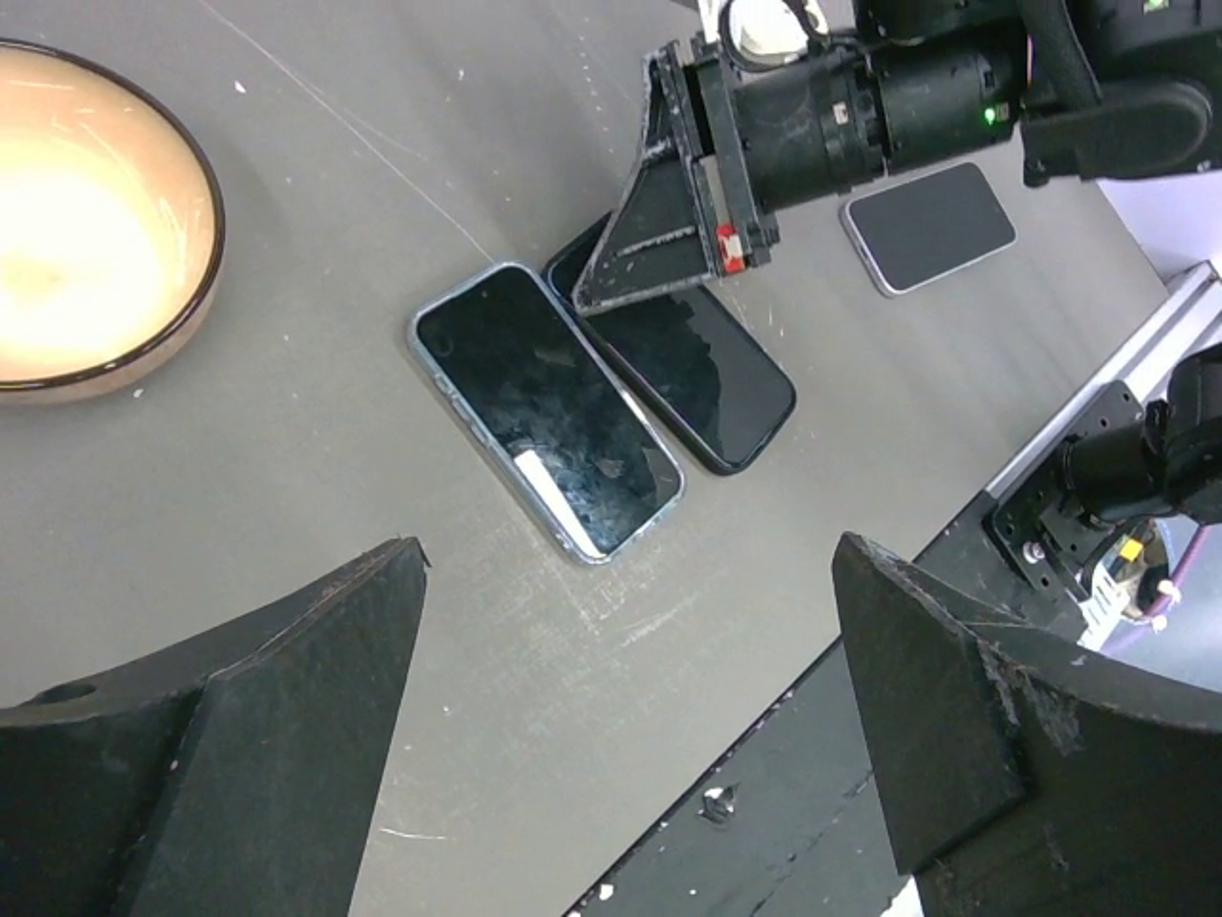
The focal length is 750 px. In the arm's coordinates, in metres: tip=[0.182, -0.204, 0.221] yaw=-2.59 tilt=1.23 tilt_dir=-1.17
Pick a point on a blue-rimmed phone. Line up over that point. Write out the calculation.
Blue-rimmed phone: at (548, 409)
Where the gripper would land: (448, 639)
Offset right in the picture ≈ 0.038 m
Offset up in the picture ≈ 0.110 m
Picture right, in the arm's axes = (cos(yaw), sin(yaw)) = (cos(-2.59), sin(-2.59)) = (-0.852, -0.524)
Picture up, in the arm's axes = (-sin(yaw), cos(yaw)) = (0.524, -0.852)
Move = offset right · picture right + offset up · picture up = 0.038 · (-0.852, -0.524) + 0.110 · (0.524, -0.852) = (0.025, -0.114) m
Goal = tip + move = (0.182, -0.204) + (0.025, -0.114) = (0.207, -0.318) m
Length of the move = √(0.025² + (-0.114)²) = 0.117 m
Lined up before the move (within 0.02 m)? 0.117 ≥ 0.02, so no
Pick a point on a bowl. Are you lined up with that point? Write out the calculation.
Bowl: at (77, 213)
Where the gripper would land: (448, 639)
Offset right in the picture ≈ -0.166 m
Offset up in the picture ≈ 0.158 m
Picture right, in the arm's axes = (cos(yaw), sin(yaw)) = (cos(-2.59), sin(-2.59)) = (-0.852, -0.524)
Picture up, in the arm's axes = (-sin(yaw), cos(yaw)) = (0.524, -0.852)
Move = offset right · picture right + offset up · picture up = -0.166 · (-0.852, -0.524) + 0.158 · (0.524, -0.852) = (0.224, -0.048) m
Goal = tip + move = (0.182, -0.204) + (0.224, -0.048) = (0.406, -0.252) m
Length of the move = √(0.224² + (-0.048)²) = 0.229 m
Lined up (within 0.02 m)? 0.229 ≥ 0.02, so no
